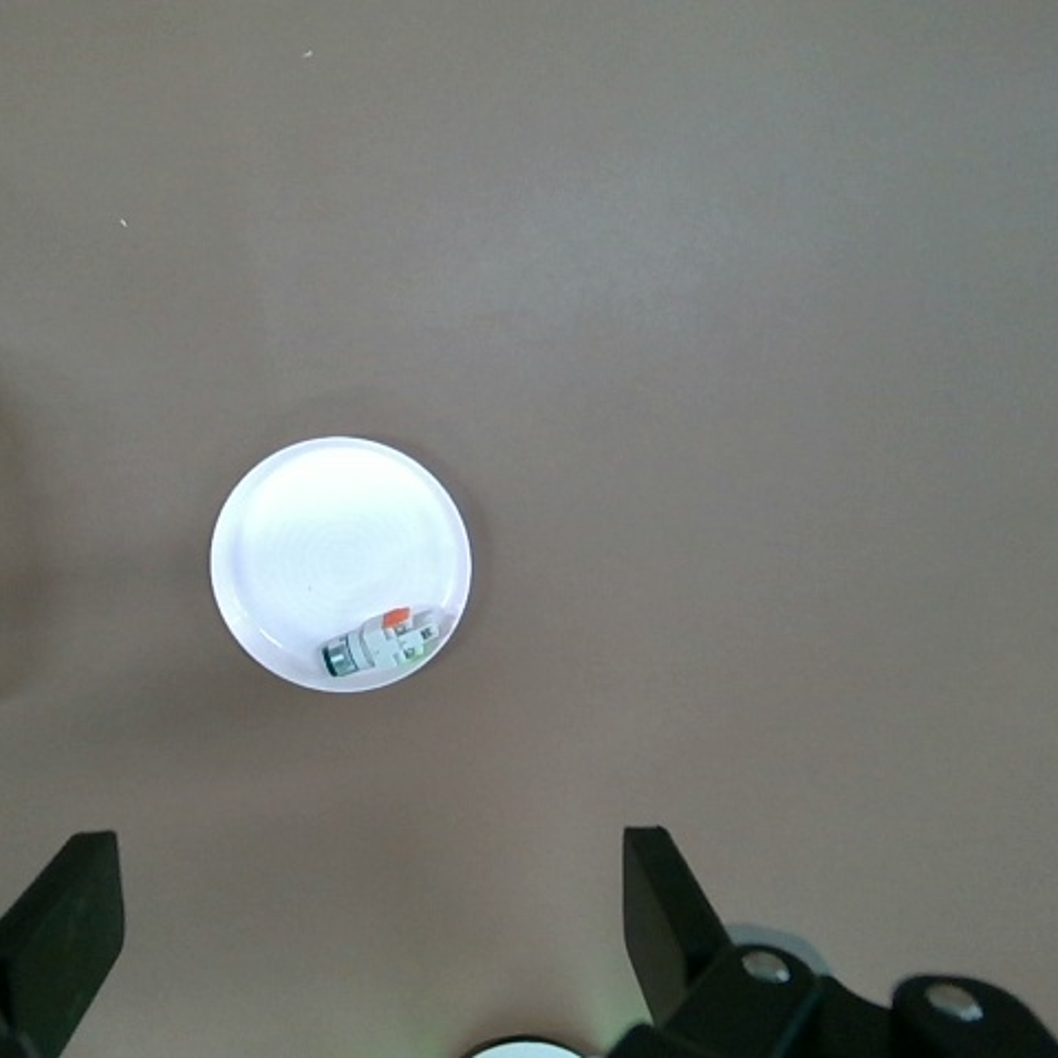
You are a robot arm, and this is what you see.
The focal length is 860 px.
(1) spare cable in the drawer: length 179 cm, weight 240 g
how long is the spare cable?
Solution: The spare cable is 179 cm long.
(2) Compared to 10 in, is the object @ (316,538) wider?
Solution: no
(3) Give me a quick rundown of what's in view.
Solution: A round white plate sits on a plain brownish-grey surface, with a small white and grey part with an orange piece lying near its lower edge. Two dark gripper fingers show at the bottom corners, and the top of another round, light-coloured thing with a dark rim just peeks in at the bottom edge.
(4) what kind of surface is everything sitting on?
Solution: A plain, brownish-grey flat surface
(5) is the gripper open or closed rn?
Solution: Open
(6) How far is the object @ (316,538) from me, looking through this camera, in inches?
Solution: 24.2 in
